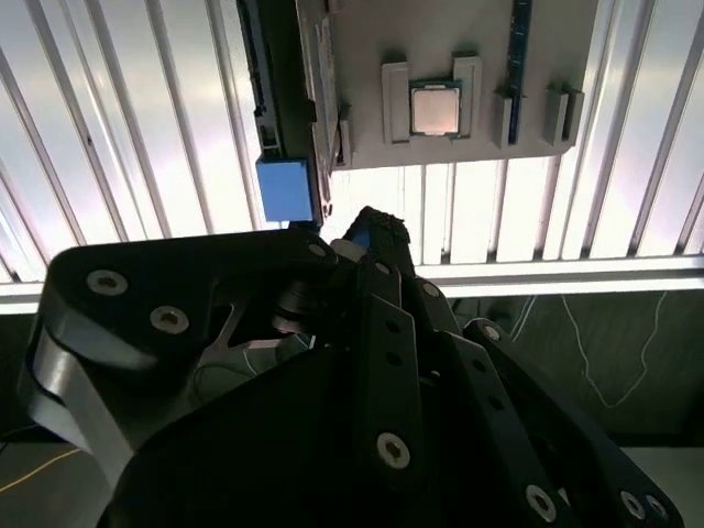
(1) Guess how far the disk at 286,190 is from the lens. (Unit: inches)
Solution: about 7.1 inches
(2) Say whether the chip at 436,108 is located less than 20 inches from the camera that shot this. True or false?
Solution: true
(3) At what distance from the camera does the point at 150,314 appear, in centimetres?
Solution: about 7.2 centimetres
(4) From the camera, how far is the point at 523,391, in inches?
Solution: about 4.1 inches
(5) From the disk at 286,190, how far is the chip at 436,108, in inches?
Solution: about 6.4 inches
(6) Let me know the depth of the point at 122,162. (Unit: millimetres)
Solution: about 344 millimetres
